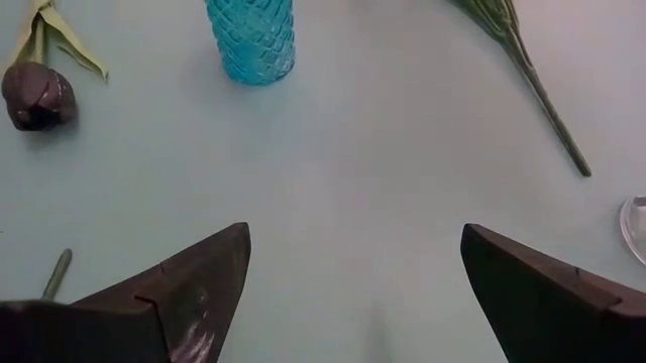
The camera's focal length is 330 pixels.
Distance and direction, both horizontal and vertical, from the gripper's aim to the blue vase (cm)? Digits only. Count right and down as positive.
[-5.5, -7.6]

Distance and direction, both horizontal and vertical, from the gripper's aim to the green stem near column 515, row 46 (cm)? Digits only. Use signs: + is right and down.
[+14.1, -6.7]

